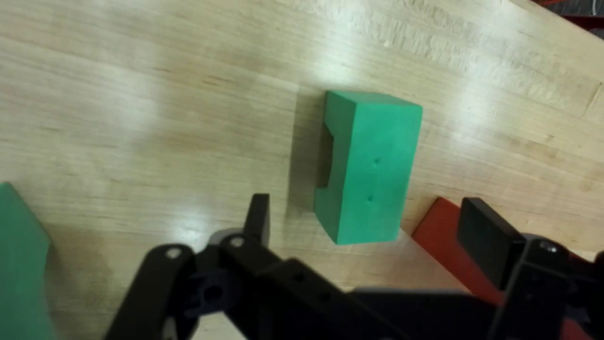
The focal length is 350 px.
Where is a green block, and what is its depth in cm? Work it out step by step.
Position in the image: (372, 119)
Opposite edges: (331, 165), (410, 175)
Span in the image = sqrt((410 - 331)^2 + (175 - 165)^2) = 80 px
Actual span: about 3.9 cm
Distance = focal length * actual span / span in the image = 350 * 3.9 / 80 = 17.1 cm
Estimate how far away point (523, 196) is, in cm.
26.7
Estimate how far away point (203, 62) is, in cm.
16.5
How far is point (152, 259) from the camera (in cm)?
10.2
